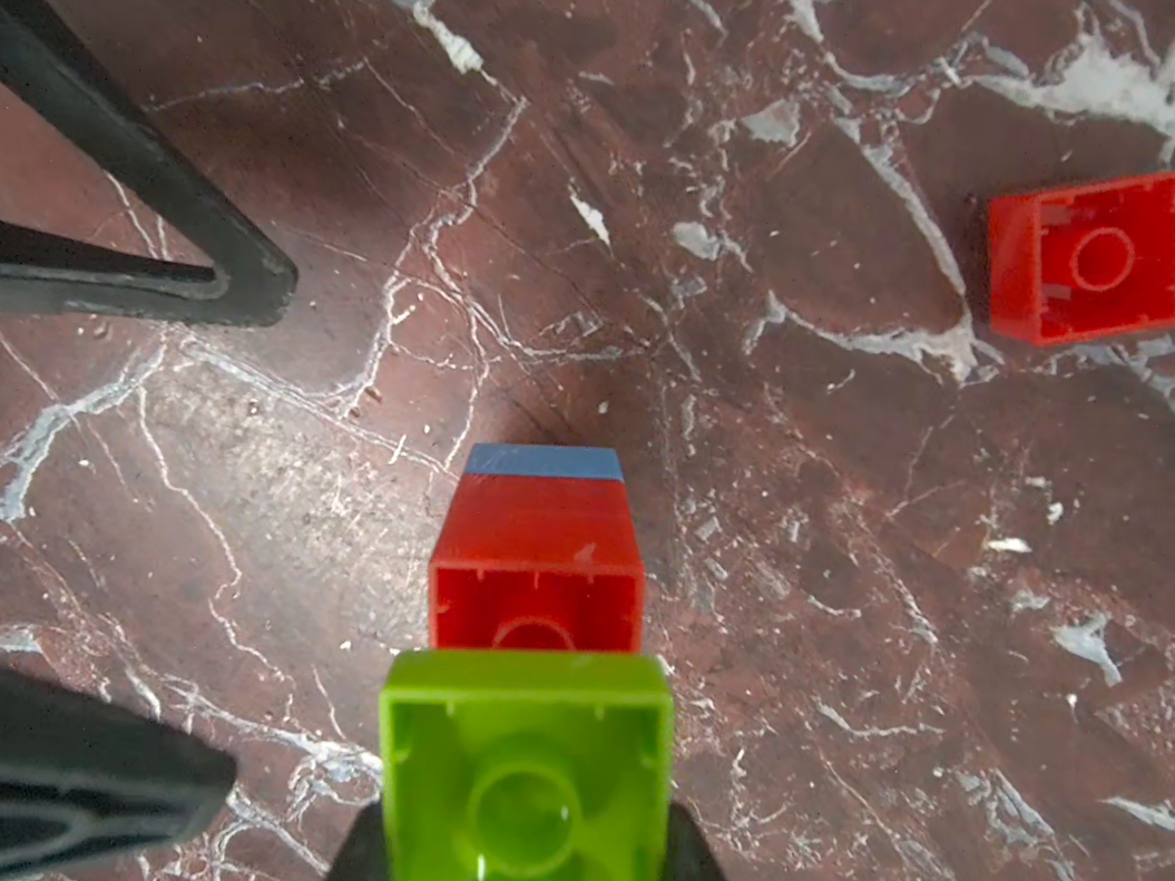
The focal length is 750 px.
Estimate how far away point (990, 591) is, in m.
0.213
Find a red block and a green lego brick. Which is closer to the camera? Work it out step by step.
Red block: pixel (1083, 246), depth ≈ 17.1 cm
Green lego brick: pixel (526, 743), depth ≈ 8.2 cm
Depths: 8.2 < 17.1
Closer: green lego brick
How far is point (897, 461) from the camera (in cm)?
20.5
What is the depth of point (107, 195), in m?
0.200
